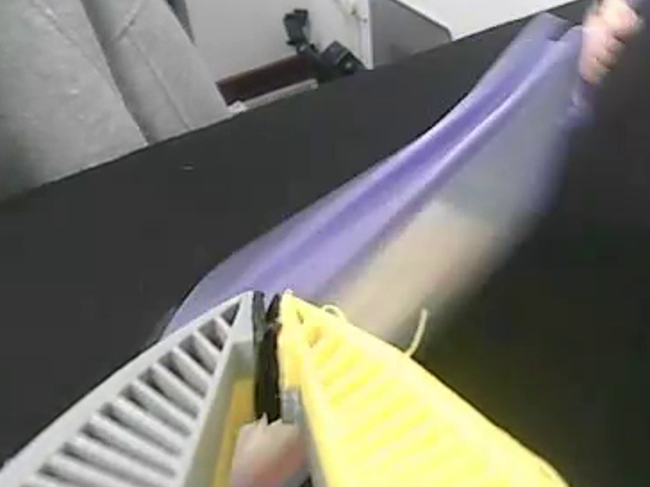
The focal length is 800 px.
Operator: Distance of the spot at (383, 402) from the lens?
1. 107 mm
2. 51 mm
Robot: 1. 107 mm
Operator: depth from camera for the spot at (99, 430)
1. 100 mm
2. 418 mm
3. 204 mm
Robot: 1. 100 mm
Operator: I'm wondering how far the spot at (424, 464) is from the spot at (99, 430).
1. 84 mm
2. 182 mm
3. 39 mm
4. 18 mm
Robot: 3. 39 mm
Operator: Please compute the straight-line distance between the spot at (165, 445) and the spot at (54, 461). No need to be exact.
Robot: 12 mm
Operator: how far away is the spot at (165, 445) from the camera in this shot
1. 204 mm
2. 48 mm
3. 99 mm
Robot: 3. 99 mm
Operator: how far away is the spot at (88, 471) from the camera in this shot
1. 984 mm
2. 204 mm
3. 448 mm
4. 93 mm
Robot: 4. 93 mm
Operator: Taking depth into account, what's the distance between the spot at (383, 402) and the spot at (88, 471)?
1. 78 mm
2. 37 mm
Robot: 2. 37 mm
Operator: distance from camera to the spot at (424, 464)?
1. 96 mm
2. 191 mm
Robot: 1. 96 mm
